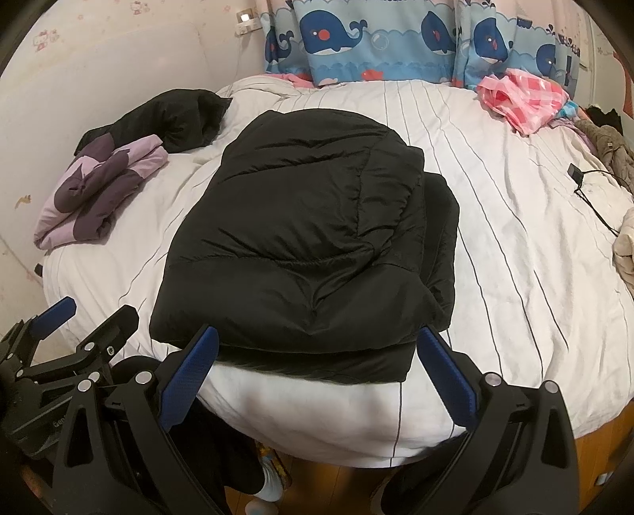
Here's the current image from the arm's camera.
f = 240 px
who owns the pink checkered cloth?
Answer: Can't tell from the photo.
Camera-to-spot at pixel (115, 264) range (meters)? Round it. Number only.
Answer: 0.35
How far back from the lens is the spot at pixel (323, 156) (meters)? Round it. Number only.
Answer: 0.22
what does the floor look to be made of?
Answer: Wood or wood-look laminate
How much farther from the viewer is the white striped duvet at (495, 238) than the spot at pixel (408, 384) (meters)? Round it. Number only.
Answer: 0.09
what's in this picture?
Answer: A folded black puffy item lies on a bed with a white striped cover, with other fabric items around it, a whale-patterned curtain behind and black grippers with blue pads in front.
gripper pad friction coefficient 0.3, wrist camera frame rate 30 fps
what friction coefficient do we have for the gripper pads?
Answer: 0.3
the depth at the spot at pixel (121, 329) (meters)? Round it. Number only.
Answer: 0.11
